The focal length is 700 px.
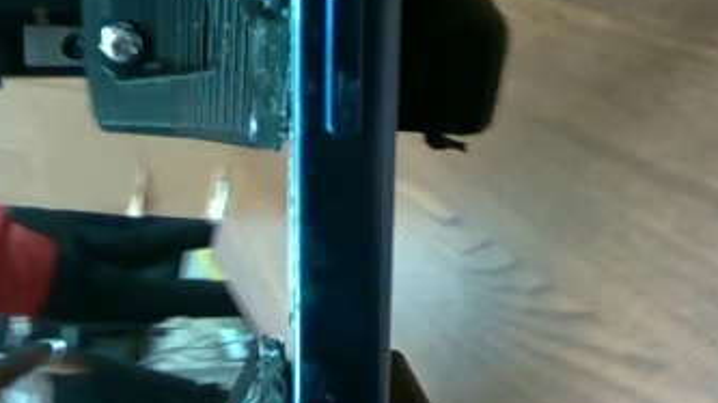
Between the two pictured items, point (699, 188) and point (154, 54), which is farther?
point (699, 188)

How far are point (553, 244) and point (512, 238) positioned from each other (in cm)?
3.5

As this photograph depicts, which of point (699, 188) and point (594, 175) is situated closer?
point (699, 188)

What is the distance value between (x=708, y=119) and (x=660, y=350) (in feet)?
0.38

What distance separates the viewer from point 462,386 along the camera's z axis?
1.597 feet

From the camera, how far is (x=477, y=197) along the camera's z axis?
1.579 ft

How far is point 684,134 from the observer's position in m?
0.35

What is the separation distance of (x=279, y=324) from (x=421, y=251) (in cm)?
26.1

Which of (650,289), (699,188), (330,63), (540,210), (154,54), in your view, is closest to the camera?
(330,63)

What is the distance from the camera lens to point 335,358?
6.3cm

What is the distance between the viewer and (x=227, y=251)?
890 millimetres

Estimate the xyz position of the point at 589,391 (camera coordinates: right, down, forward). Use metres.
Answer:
(0.126, 0.102, 0.394)

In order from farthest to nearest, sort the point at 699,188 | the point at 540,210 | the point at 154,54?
the point at 540,210, the point at 699,188, the point at 154,54

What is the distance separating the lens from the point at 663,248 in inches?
14.02

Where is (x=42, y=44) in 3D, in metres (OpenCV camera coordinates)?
(-0.063, -0.031, 0.136)

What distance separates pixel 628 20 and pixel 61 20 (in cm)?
32.8

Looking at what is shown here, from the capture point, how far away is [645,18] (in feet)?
1.21

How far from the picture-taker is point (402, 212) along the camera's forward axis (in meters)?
0.56

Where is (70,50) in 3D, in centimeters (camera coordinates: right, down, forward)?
(-5.7, -3.0, 13.5)

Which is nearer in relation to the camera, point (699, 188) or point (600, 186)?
point (699, 188)

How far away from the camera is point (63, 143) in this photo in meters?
0.91

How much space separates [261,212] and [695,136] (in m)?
0.54

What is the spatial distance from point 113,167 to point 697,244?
76.5 cm
